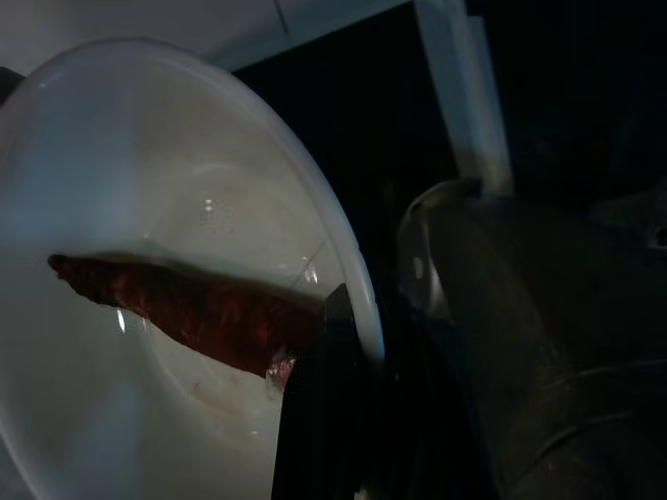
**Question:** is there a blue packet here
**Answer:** No

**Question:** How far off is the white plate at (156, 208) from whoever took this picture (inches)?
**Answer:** ~5.7 inches

